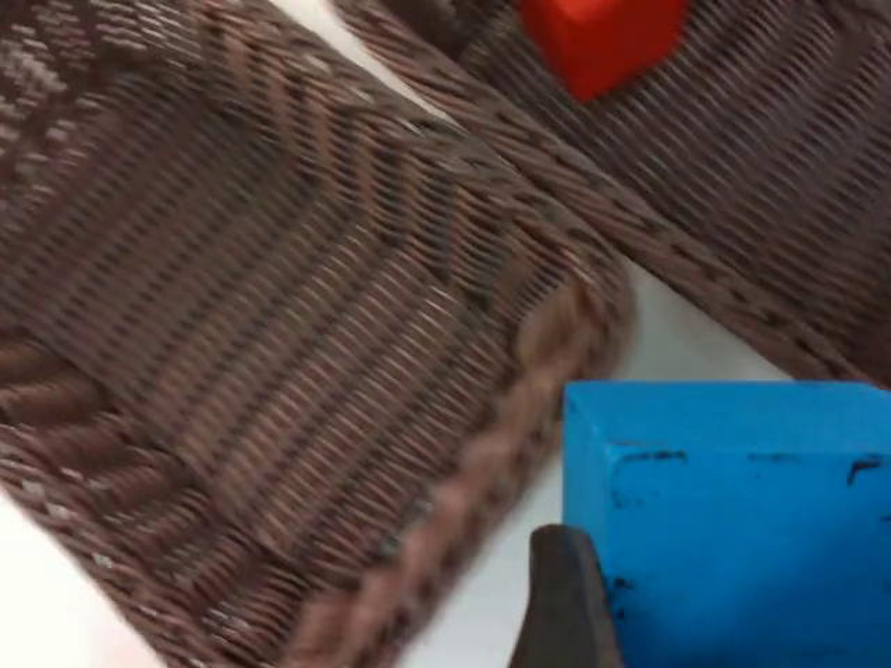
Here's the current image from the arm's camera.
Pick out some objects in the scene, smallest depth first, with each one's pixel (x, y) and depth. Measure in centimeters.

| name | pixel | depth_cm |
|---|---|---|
| red block | [595, 46] | 31.6 |
| brown wicker basket | [749, 170] | 33.6 |
| brown wicker basket | [283, 340] | 33.7 |

